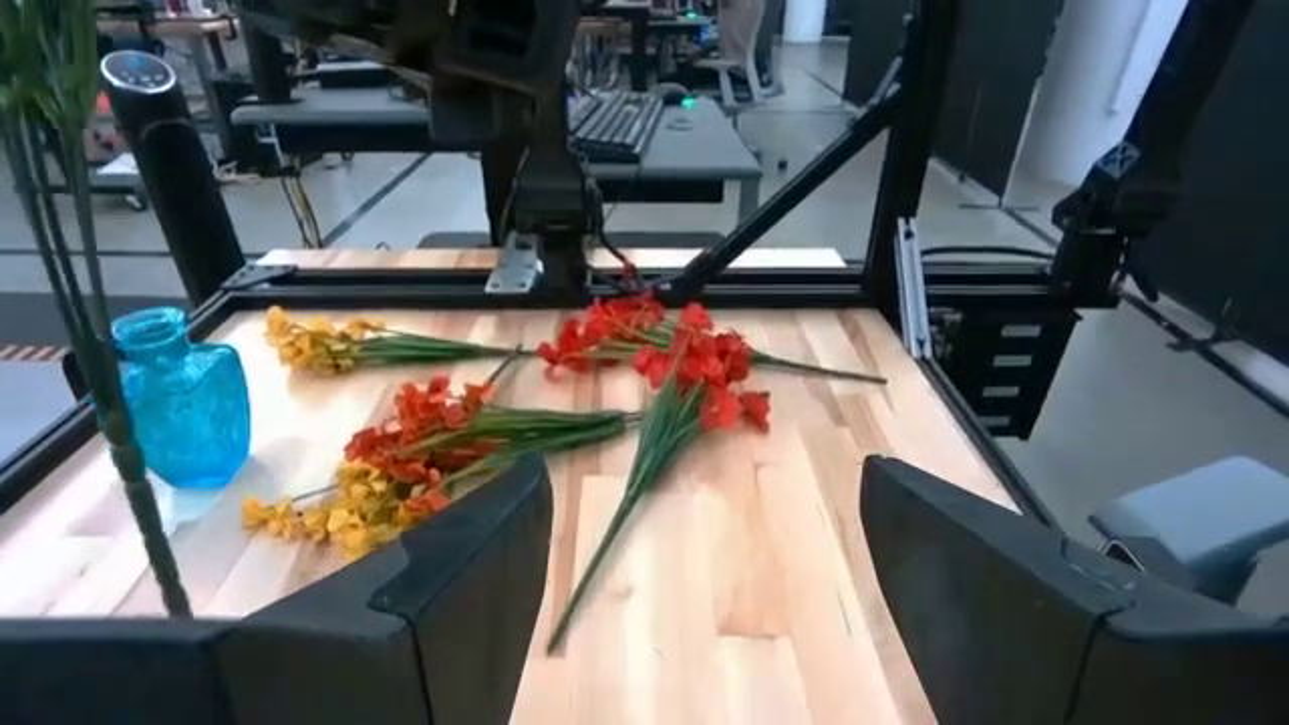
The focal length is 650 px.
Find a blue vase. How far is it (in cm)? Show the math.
Position in the image: (182, 375)
Edge pixels: (169, 309), (205, 489)
Apparent span = √((205 - 169)² + (489 - 309)²) = 184 px
True span ≈ 13.3 cm
Distance = focal length · true span / apparent span = 650 · 13.3 / 184 = 47.0 cm
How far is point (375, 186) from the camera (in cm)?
368.6
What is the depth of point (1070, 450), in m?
1.97
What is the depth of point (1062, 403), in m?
2.18
